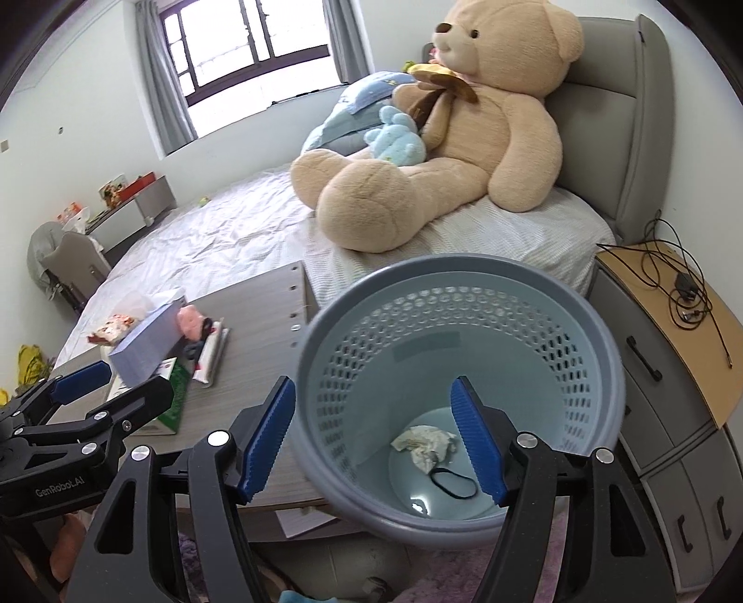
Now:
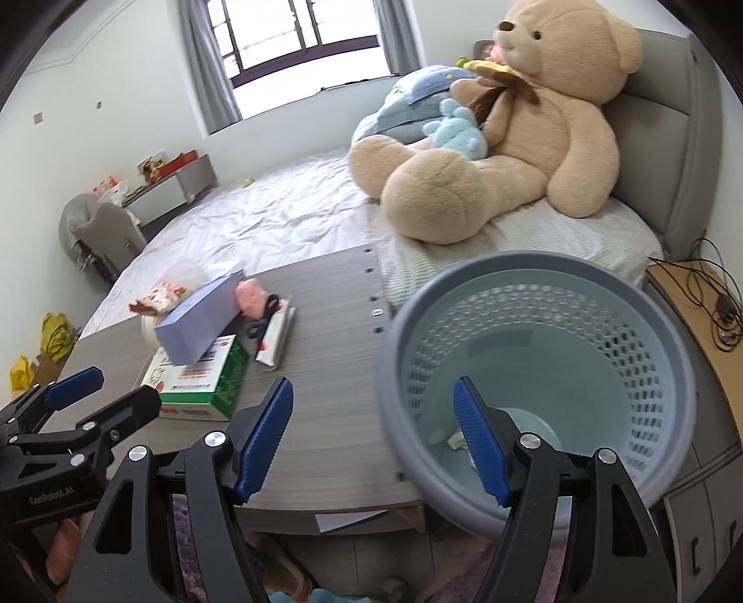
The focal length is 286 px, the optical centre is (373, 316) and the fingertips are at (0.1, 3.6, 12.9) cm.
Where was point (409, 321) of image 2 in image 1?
[315, 334]
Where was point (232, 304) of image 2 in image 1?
[175, 329]
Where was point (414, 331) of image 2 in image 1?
[323, 343]
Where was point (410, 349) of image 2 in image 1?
[319, 361]
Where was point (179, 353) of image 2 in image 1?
[130, 377]
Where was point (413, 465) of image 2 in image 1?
[310, 473]
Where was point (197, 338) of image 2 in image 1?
[143, 363]
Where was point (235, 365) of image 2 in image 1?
[178, 384]
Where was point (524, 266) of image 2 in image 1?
[439, 270]
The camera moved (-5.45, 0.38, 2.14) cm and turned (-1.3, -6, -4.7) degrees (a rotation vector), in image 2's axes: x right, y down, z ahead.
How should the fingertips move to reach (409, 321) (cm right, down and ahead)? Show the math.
Match in image 1: (315, 334)
Lens distortion: small
With the camera's turn undone = (315, 334) rotated by (1.3, 6, 4.7) degrees = (345, 324)
Shift in x = 345 - 409 = -64 px
Pixels from centre = 345 - 373 = -28 px
Depth = (focal length * move right - pixels from centre * move ahead) / shift = (286 * (-5.45) - (-28) * 2.14) / (-64) = (-1558.7 - (-59.92)) / (-64) = -1498.78 / (-64) = 23.4 cm
Right of the camera = (x - centre x) * depth / focal length = (409 - 373) * 23.4 / 286 = 2.9 cm
Down from the camera = (y - centre y) * depth / focal length = (321 - 316) * 23.4 / 286 = 0.4 cm
Offset = (right, down, depth) - fingertips = (2.9, 0.4, 23.4) - (0.1, 3.6, 12.9) = (2.8, -3.2, 10.5) cm
Would closing now pinch that exact spot? no
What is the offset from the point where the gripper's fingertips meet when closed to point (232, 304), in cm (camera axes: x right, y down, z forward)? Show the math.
Match in image 1: (175, 329)
Lens distortion: too large to triangulate
Depth: about 29.2 cm
Right of the camera: about -15.7 cm
Down from the camera: about -1.4 cm
Offset = (right, down, depth) - fingertips = (-15.7, -1.4, 29.2) - (0.1, 3.6, 12.9) = (-15.8, -5.0, 16.3) cm
Would closing now pinch that exact spot? no
